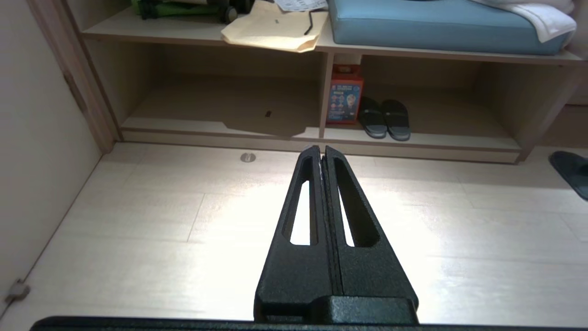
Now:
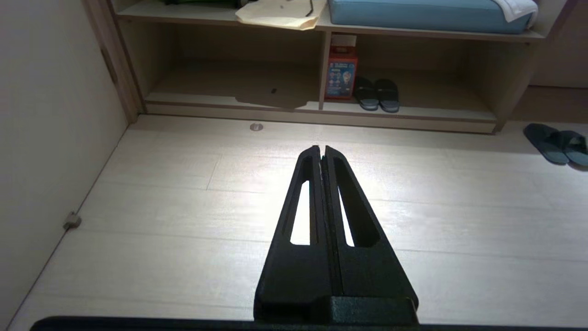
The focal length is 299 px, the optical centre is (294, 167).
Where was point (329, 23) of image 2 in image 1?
[331, 42]
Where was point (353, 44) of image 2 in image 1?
[357, 62]
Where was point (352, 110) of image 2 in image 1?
[357, 138]
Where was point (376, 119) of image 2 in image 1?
[384, 148]
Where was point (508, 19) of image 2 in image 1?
[541, 39]
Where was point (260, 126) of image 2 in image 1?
[252, 156]
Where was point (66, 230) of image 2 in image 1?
[9, 303]
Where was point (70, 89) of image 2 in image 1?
[18, 126]
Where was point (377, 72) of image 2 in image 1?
[384, 90]
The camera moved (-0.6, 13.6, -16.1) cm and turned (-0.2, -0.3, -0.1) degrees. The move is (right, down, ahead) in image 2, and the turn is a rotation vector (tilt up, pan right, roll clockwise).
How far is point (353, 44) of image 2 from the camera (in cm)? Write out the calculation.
Match in image 1: (357, 62)
Lens distortion: small
Corrected for the turn = (357, 62) rotated by (0.2, 0.3, 0.1) degrees = (359, 61)
Shift in y = 61 - 44 = 17 px
Pixels from centre = 61 - 167 = -106 px
Depth = (focal length * move down - pixels from centre * move ahead) / shift = (299 * 13.6 - (-106) * (-16.1)) / 17 = (4066.4 - 1706.6) / 17 = 2359.8 / 17 = 138.8 cm
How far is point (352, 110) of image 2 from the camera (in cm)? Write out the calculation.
Match in image 1: (357, 138)
Lens distortion: small
Corrected for the turn = (357, 138) rotated by (0.2, 0.3, 0.1) degrees = (359, 137)
Shift in y = 137 - 110 = 27 px
Pixels from centre = 137 - 167 = -30 px
Depth = (focal length * move down - pixels from centre * move ahead) / shift = (299 * 13.6 - (-30) * (-16.1)) / 27 = (4066.4 - 483) / 27 = 3583.4 / 27 = 132.7 cm
